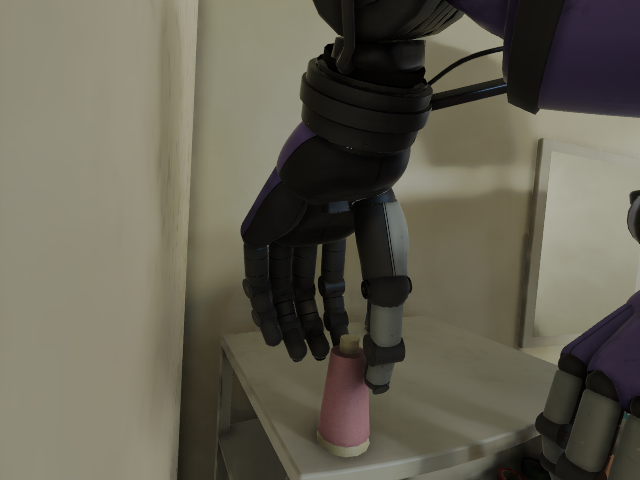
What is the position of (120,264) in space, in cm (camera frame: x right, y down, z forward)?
(-6.8, 0.8, 11.1)

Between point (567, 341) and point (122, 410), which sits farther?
point (567, 341)

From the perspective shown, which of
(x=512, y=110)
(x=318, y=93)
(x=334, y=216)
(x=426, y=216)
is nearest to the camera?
(x=318, y=93)

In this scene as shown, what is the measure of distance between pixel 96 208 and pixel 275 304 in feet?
1.065

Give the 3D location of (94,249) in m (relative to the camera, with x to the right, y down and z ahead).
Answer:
(-0.057, 0.002, 0.083)

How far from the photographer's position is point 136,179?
131 mm

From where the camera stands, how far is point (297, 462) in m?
0.324

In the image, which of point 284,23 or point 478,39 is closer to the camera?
point 284,23

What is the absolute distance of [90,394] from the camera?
85 mm

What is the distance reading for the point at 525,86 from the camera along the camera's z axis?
136mm

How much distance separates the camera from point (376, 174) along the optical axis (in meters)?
0.234

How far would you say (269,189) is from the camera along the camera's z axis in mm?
260

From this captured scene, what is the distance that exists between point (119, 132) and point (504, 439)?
48.9cm

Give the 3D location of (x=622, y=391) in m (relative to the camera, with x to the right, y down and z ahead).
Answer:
(0.252, 0.126, 0.273)

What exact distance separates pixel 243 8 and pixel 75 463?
2.897 ft

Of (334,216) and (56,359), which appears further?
(334,216)

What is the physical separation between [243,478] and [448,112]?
3.278 ft

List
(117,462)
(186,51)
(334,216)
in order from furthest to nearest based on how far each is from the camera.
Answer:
(186,51), (334,216), (117,462)

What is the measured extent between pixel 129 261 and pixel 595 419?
37.6 cm

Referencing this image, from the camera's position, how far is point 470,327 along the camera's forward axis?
103.6cm

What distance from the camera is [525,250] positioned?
1094 mm

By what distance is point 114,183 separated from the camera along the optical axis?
0.323ft

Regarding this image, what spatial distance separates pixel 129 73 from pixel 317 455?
36.3 centimetres
